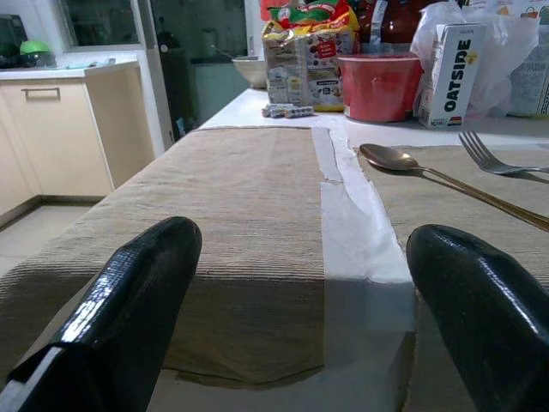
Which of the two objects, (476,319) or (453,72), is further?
(453,72)

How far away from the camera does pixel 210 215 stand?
24.3 centimetres

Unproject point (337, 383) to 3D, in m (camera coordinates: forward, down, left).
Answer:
(0.231, 0.121, -0.039)

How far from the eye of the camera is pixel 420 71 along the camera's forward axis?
0.438 meters

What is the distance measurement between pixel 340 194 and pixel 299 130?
8.19 inches

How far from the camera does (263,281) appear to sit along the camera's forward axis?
0.180 m

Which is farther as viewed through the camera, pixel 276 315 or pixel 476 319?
pixel 276 315

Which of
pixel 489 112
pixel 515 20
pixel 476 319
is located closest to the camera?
pixel 476 319

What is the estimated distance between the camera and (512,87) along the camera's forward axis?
45.6cm

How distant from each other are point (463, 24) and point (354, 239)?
33.3 centimetres

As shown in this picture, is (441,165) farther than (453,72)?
No

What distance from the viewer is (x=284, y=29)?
564 mm

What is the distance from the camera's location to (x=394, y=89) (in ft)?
1.474

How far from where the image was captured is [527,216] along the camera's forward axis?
0.224 metres

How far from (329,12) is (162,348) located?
637mm

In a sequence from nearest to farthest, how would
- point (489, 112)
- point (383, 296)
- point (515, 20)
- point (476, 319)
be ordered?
point (476, 319), point (383, 296), point (515, 20), point (489, 112)

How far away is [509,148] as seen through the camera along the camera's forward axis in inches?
13.96

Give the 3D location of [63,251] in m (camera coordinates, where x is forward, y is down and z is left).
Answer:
(0.207, 0.029, 0.131)

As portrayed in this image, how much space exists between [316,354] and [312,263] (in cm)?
5.8

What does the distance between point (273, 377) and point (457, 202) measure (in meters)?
0.176

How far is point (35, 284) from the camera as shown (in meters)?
0.192

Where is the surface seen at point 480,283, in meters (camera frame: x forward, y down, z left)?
(0.069, 0.016, -0.041)
